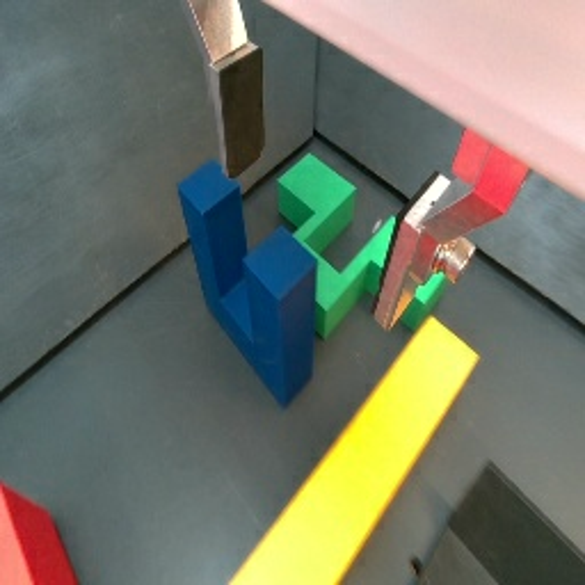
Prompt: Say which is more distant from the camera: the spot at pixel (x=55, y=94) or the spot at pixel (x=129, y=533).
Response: the spot at pixel (x=55, y=94)

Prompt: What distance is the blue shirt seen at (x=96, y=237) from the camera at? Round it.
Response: blue shirt not visible

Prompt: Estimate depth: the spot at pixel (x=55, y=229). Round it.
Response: approx. 28 centimeters

